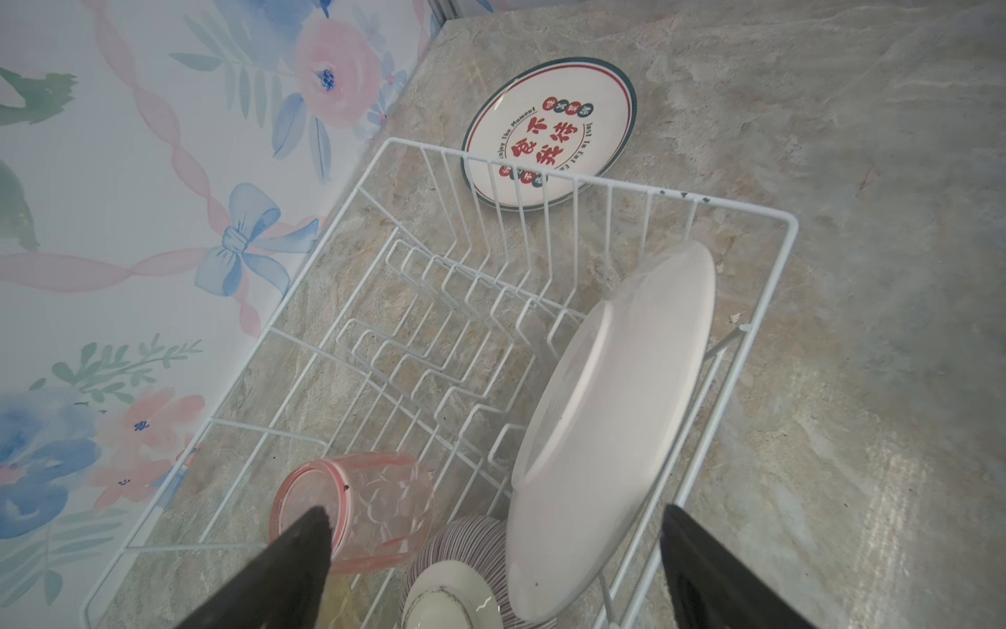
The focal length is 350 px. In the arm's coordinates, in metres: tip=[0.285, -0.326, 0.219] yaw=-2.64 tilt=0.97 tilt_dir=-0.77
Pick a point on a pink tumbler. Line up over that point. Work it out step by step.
Pink tumbler: at (372, 490)
Spot straight below the gripper: (546, 518)
Offset right in the picture ≈ -0.143 m
Offset up in the picture ≈ 0.014 m
Picture right, in the arm's axes = (cos(yaw), sin(yaw)) = (cos(-2.64), sin(-2.64)) = (-0.877, -0.481)
Picture up, in the arm's axes = (-sin(yaw), cos(yaw)) = (0.481, -0.877)
Move = offset right * picture right + offset up * picture up = -0.143 * (-0.877, -0.481) + 0.014 * (0.481, -0.877) = (0.132, 0.057) m
New position = tip + move = (0.285, -0.326) + (0.132, 0.057) = (0.417, -0.269) m
Distance to move = sqrt(0.132^2 + 0.057^2) = 0.144 m
Lined up already (within 0.02 m)? 0.144 >= 0.02, so no
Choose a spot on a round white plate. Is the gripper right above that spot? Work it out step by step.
Round white plate: at (557, 119)
Spot straight below the gripper: (546, 518)
Offset right in the picture ≈ 0.005 m
Offset up in the picture ≈ 0.387 m
Picture right, in the arm's axes = (cos(yaw), sin(yaw)) = (cos(-2.64), sin(-2.64)) = (-0.877, -0.481)
Picture up, in the arm's axes = (-sin(yaw), cos(yaw)) = (0.481, -0.877)
Move = offset right * picture right + offset up * picture up = 0.005 * (-0.877, -0.481) + 0.387 * (0.481, -0.877) = (0.182, -0.342) m
New position = tip + move = (0.285, -0.326) + (0.182, -0.342) = (0.467, -0.668) m
Distance to move = sqrt(0.182^2 + (-0.342)^2) = 0.387 m
Lined up (within 0.02 m)? 0.387 >= 0.02, so no
